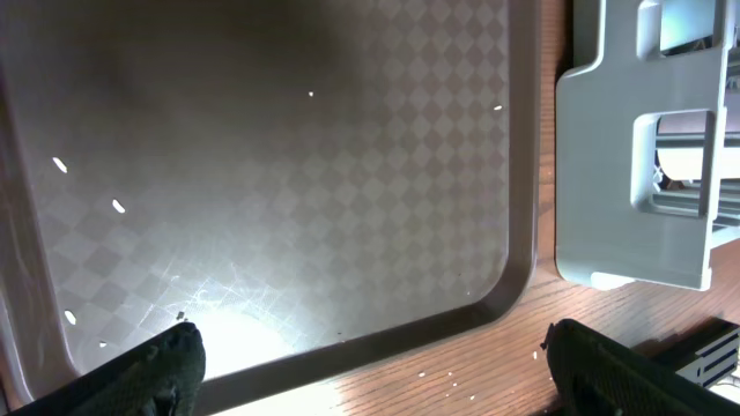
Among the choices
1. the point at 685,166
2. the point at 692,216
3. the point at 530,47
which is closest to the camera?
the point at 692,216

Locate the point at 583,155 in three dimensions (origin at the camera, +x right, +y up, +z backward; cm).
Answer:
(15.5, 3.9, -27.6)

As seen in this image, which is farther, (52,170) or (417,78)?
(417,78)

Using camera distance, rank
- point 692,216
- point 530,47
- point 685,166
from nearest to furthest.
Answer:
point 692,216
point 530,47
point 685,166

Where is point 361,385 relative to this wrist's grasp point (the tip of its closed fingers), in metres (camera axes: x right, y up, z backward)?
(-0.007, -0.084, -0.154)

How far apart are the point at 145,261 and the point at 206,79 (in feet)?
0.308

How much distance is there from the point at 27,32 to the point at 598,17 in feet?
1.029

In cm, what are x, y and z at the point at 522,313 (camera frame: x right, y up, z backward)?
(12.2, -8.6, -30.6)

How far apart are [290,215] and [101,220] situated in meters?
0.088

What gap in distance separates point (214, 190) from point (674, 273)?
0.280 m

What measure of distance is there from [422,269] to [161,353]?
19.2cm

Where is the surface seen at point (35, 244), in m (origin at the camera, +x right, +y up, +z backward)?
(-0.146, -0.015, -0.161)

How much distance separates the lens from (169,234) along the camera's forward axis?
18.4 centimetres

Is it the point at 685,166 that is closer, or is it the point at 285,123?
the point at 285,123

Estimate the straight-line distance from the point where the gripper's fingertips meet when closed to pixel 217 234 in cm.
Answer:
12.9

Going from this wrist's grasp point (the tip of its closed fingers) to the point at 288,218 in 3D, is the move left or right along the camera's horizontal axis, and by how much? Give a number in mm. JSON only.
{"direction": "left", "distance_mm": 46}

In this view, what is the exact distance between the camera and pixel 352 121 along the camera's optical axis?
217 millimetres

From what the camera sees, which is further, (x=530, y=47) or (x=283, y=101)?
(x=530, y=47)

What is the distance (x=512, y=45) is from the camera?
0.257 metres

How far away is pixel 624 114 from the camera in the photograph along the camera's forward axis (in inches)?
9.69

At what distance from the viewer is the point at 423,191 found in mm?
244

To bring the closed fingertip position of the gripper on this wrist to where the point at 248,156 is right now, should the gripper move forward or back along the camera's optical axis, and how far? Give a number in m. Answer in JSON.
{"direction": "forward", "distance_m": 0.100}

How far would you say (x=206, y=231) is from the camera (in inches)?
7.55

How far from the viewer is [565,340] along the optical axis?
89 mm

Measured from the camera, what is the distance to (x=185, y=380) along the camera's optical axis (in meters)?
0.087

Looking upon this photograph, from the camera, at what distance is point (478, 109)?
0.832 ft

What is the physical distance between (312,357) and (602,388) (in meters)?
0.179
